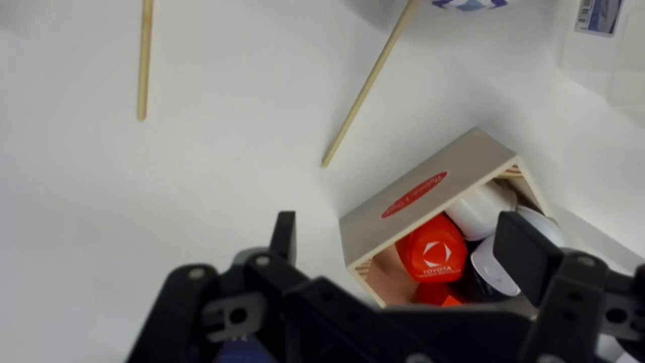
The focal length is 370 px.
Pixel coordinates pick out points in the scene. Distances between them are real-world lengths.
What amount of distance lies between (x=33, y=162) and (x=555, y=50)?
15.52 inches

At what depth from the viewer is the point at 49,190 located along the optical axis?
29.1 centimetres

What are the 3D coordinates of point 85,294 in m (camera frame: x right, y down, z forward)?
(-0.218, 0.102, 0.336)

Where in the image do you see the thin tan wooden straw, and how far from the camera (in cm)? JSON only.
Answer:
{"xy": [371, 81], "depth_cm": 26.7}

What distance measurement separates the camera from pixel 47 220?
302mm

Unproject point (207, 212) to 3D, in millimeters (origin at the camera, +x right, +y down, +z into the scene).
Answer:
(-98, 24, 306)

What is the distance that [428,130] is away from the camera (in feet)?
0.94

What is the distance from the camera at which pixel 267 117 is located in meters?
0.28

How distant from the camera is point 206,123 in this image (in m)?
0.27

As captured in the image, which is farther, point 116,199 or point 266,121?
point 116,199

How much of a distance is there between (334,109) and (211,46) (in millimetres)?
95

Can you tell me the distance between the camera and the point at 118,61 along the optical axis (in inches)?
9.95

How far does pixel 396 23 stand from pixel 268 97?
0.10m

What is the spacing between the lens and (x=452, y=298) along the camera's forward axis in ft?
0.98

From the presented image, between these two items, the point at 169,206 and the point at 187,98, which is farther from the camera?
the point at 169,206

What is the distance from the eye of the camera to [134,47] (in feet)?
0.82

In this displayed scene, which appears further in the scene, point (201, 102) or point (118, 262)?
point (118, 262)

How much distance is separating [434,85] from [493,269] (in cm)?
13.8
